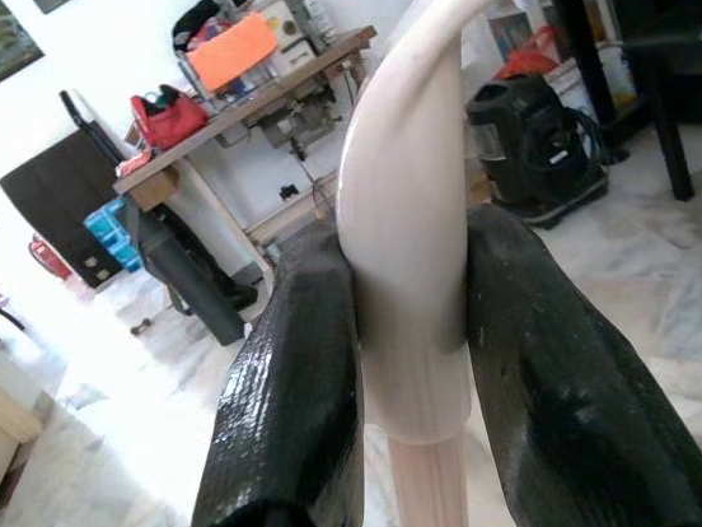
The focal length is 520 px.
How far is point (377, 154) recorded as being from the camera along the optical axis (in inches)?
2.83

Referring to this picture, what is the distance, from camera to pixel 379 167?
0.072 meters

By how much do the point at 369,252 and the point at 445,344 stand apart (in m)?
0.022

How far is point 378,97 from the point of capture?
0.069 metres

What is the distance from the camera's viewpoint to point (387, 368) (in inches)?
3.72

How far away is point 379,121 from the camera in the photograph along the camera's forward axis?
0.070 meters

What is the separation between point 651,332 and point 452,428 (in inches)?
42.79

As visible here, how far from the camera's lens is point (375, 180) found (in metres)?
0.073

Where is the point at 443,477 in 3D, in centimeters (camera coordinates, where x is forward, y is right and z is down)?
(11.8, 2.1, 4.9)

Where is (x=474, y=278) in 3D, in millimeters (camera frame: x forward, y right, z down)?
(81, 20, 2)

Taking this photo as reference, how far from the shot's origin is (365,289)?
84 millimetres

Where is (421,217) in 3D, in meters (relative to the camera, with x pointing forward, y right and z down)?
(0.076, 0.010, -0.007)

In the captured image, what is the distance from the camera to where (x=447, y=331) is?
8.7cm

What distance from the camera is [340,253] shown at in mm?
84
